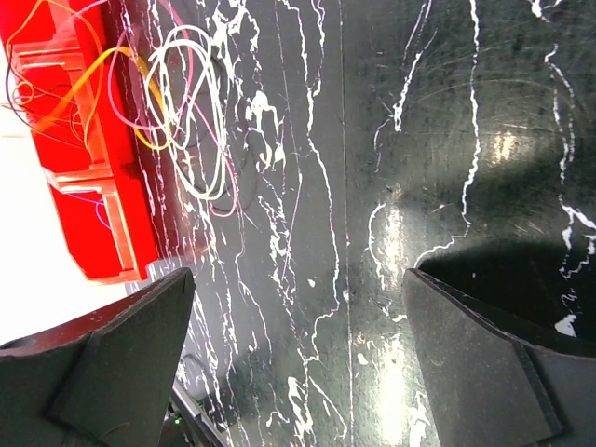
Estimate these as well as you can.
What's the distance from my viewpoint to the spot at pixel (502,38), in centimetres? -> About 10 centimetres
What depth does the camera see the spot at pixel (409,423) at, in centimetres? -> About 18 centimetres
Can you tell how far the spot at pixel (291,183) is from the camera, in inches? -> About 8 inches
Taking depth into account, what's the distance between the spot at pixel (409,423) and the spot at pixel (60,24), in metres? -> About 0.42 metres
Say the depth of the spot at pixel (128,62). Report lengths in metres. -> About 0.34 metres
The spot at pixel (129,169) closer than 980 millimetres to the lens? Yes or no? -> Yes
